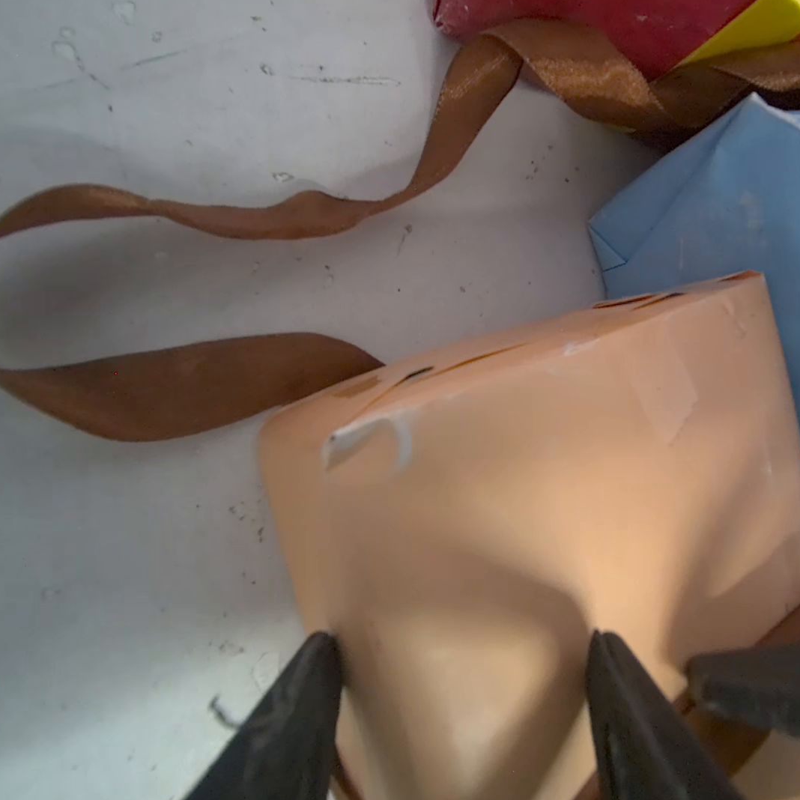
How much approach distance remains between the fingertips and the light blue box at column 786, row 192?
Looks like 7.2 centimeters.
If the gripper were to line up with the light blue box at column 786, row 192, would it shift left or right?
Confirmed: right.
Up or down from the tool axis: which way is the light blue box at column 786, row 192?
Move up.
